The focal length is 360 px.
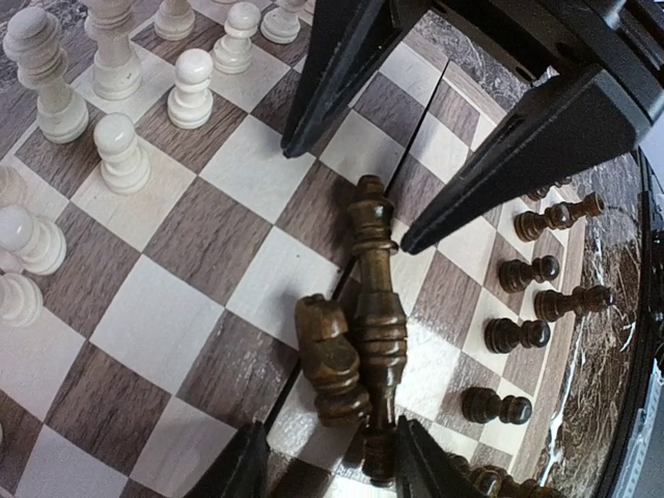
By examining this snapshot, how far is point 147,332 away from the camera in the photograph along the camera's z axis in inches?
3.63

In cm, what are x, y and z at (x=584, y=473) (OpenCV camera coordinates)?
(20.6, 17.6, 18.9)

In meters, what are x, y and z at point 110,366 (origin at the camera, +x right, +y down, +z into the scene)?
(-0.061, 0.033, 0.086)

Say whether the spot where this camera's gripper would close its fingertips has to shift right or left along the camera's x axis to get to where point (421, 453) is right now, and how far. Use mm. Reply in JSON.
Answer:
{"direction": "right", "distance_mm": 20}

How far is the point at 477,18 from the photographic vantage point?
0.095 metres

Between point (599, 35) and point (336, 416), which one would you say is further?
point (336, 416)

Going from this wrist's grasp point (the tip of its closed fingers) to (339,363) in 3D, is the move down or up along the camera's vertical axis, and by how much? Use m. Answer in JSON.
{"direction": "up", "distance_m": 0.023}

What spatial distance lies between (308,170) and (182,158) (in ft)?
0.144

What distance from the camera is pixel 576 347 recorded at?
0.672ft

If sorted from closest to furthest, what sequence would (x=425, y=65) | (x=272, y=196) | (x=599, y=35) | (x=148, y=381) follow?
(x=599, y=35) < (x=148, y=381) < (x=272, y=196) < (x=425, y=65)

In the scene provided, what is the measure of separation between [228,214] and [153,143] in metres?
0.036

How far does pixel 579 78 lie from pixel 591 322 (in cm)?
23.6

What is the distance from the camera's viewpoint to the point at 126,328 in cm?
9.0

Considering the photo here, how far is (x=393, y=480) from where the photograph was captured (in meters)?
0.097

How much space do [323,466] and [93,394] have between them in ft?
0.244

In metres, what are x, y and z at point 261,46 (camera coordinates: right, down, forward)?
(-0.025, -0.085, 0.129)

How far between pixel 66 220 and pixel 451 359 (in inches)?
5.69

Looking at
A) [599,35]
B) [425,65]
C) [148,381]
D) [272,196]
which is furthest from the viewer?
[425,65]

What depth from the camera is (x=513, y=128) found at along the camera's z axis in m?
0.086

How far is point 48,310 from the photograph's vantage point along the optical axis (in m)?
0.082

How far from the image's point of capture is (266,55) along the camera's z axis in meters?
0.129

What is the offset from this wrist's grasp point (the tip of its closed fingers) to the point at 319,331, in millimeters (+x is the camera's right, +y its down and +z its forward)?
(-4, -32, 2)

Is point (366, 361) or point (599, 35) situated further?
point (366, 361)

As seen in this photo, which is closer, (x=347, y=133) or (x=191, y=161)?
(x=191, y=161)

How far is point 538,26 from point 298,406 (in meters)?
0.126

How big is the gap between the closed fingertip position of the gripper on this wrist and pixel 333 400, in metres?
0.012

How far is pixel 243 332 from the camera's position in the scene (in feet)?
0.338
